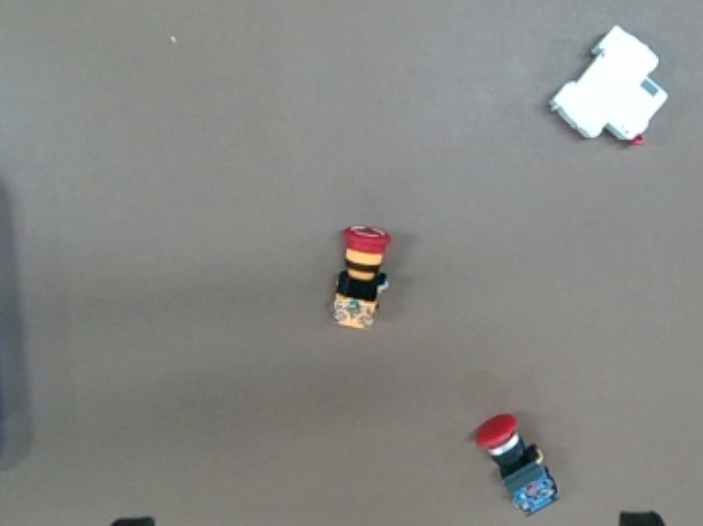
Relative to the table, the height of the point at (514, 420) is two centimetres.
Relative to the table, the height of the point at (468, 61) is zero centimetres.
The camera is sixty-four centimetres above the table.
